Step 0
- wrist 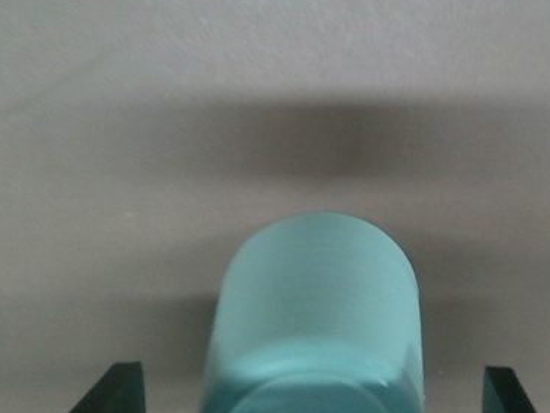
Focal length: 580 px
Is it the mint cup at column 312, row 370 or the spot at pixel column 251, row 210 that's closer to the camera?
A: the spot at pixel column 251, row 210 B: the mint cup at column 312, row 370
B

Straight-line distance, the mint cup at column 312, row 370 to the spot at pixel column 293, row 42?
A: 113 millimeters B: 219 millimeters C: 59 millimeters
A

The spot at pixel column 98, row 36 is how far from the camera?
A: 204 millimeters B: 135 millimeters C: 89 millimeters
A

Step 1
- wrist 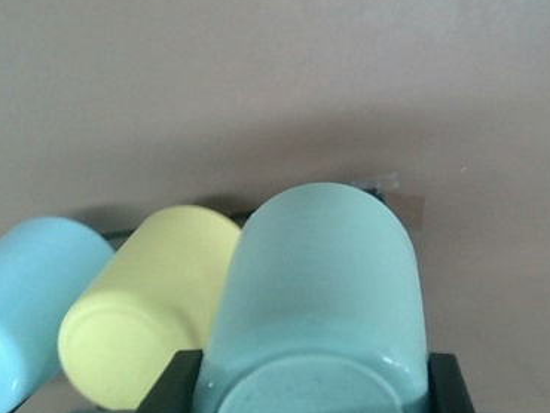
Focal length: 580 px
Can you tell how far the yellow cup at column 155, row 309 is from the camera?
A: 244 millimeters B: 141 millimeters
A

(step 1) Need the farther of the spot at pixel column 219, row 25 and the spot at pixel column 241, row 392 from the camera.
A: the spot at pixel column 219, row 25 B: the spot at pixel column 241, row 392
A

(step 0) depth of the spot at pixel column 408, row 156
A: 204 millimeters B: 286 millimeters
A

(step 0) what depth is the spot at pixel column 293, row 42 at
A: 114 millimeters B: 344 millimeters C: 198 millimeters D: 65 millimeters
C

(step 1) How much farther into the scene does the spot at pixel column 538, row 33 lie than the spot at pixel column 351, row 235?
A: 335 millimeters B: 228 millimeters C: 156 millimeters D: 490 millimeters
C

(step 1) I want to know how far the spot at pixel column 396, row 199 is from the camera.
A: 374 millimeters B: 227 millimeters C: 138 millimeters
A

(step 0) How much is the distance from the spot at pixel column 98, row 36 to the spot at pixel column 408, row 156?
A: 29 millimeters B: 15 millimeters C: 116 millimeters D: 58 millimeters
C

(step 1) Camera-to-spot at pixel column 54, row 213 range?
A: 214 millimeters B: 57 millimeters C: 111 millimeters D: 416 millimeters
D

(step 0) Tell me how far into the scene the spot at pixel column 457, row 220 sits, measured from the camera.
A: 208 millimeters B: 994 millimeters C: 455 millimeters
A

